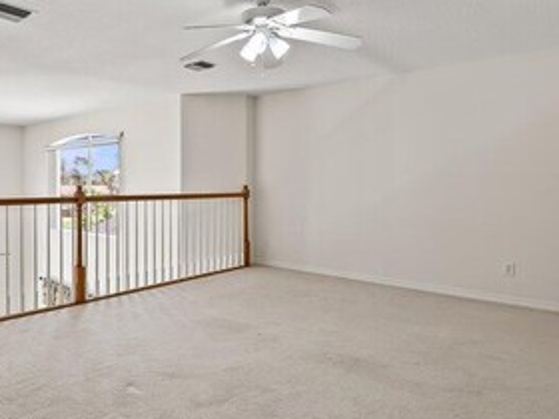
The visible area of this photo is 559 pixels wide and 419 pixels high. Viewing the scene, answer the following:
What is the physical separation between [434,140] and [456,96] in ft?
1.43

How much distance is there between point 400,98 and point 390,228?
1303 mm

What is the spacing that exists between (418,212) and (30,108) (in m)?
5.26

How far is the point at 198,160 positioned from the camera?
20.1ft

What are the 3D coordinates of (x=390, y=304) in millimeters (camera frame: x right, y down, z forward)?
(859, 788, 4568)

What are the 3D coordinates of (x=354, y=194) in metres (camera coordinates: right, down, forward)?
(0.72, -0.18, 5.65)

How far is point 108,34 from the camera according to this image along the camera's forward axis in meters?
3.52

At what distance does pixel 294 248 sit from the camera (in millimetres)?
6122

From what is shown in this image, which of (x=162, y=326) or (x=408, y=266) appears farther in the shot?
(x=408, y=266)

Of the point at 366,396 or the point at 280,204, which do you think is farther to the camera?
the point at 280,204

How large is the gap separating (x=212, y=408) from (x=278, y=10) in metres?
2.13

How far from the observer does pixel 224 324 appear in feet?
12.0

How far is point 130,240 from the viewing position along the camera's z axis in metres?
6.72

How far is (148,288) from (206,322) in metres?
1.12

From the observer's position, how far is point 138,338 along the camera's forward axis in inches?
126

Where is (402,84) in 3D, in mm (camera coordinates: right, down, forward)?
(1137, -1255, 5282)

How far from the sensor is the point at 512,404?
8.74ft

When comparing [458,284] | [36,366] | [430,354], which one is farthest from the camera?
[458,284]

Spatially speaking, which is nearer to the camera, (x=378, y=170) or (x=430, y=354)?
(x=430, y=354)

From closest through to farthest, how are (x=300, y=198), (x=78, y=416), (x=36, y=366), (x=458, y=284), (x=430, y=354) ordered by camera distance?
(x=78, y=416) → (x=36, y=366) → (x=430, y=354) → (x=458, y=284) → (x=300, y=198)

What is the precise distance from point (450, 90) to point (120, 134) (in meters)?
4.16

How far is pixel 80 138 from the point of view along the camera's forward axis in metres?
7.40

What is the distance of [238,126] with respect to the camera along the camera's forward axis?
6.28 metres
